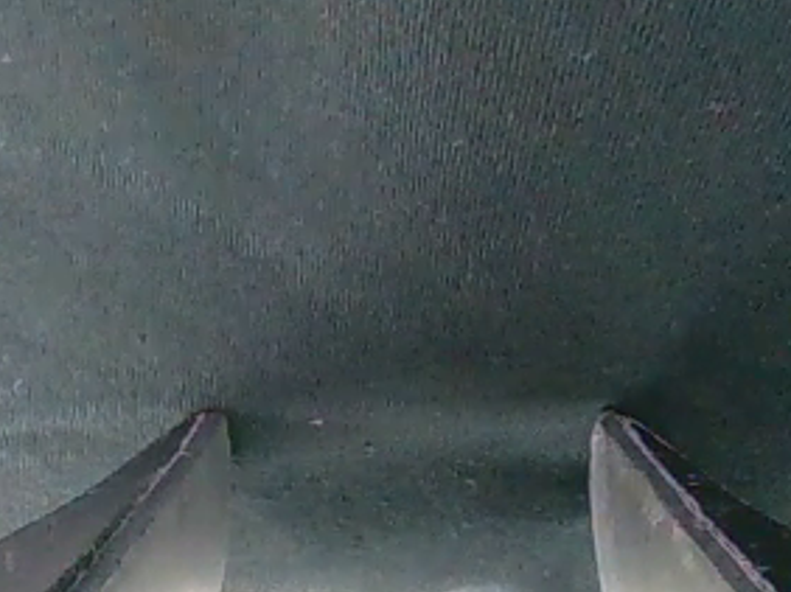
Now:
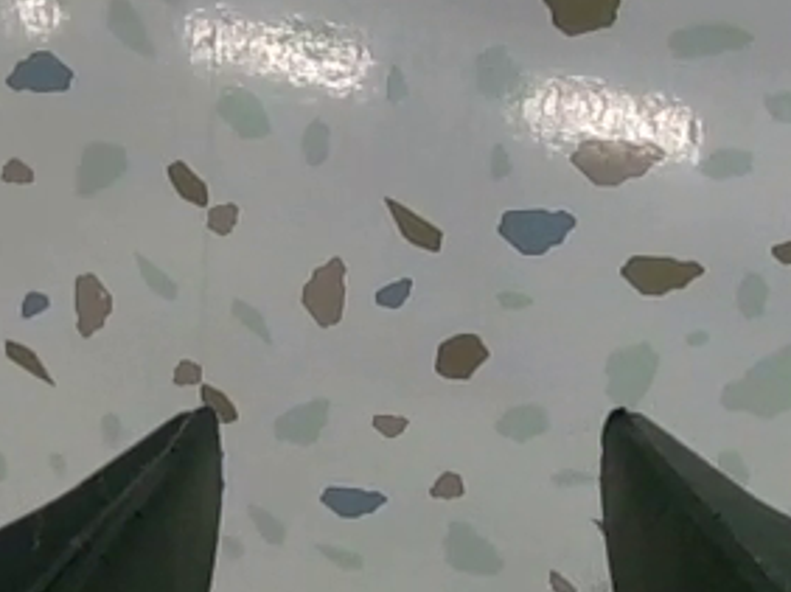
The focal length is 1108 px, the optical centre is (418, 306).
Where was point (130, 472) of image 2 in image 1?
on the gripper
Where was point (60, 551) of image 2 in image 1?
on the gripper
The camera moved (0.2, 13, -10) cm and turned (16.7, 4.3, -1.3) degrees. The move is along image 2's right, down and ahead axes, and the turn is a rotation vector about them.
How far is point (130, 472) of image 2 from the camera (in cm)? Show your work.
In image 1: it moves with the camera, so can't triangulate
Estimated depth ≈ 12.0 cm
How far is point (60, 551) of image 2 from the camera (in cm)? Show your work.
In image 1: it moves with the camera, so can't triangulate
Estimated depth ≈ 9.6 cm
